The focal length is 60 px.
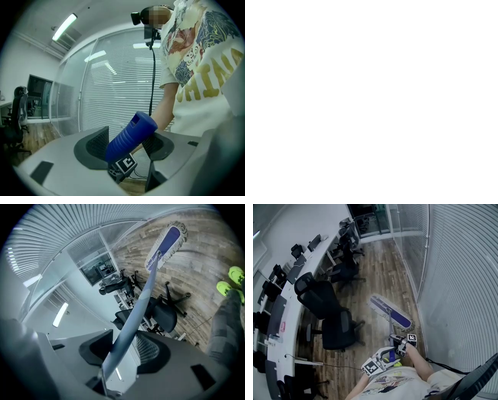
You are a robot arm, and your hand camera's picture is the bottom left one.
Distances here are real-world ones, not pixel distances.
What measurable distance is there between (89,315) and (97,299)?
146.8 cm

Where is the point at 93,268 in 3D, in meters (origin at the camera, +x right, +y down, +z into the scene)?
(-1.845, -2.092, 2.937)

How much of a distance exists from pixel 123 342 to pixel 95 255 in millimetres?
3792

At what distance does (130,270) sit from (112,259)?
173.3 centimetres

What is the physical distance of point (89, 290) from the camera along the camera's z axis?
10.609ft

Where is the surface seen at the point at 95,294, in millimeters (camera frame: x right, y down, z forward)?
(-1857, -585, 3487)

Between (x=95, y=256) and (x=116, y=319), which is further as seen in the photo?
(x=95, y=256)

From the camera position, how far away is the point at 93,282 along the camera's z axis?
11.015 feet

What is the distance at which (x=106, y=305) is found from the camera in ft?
14.020

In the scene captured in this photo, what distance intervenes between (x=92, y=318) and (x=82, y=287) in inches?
97.05

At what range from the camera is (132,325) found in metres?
0.099

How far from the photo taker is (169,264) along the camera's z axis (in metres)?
0.647

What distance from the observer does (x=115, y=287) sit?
152.5 cm

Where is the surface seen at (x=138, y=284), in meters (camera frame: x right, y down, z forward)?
(0.522, -0.654, 1.940)

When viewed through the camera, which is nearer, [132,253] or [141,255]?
[141,255]

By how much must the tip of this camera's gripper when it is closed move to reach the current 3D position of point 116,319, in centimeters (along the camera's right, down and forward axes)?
(-12.3, 23.7, 90.0)

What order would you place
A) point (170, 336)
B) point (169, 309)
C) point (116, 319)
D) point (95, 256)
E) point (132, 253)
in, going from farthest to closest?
1. point (95, 256)
2. point (170, 336)
3. point (132, 253)
4. point (116, 319)
5. point (169, 309)

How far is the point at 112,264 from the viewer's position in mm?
3268

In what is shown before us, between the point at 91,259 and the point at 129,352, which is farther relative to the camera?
the point at 129,352

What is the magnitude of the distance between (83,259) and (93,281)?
1416mm

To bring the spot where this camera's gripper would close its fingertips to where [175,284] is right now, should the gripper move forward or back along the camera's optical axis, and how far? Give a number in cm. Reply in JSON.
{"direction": "forward", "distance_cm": 62.5}

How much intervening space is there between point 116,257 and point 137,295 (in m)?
2.131

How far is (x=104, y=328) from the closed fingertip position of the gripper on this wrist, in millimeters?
5386

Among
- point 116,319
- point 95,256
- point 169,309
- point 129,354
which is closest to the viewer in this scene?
point 169,309

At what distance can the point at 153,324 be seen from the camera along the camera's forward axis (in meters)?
2.812

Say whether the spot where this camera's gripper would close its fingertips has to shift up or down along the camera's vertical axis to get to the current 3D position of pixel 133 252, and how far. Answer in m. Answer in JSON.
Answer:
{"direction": "up", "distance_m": 1.335}

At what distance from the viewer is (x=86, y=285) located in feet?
9.785
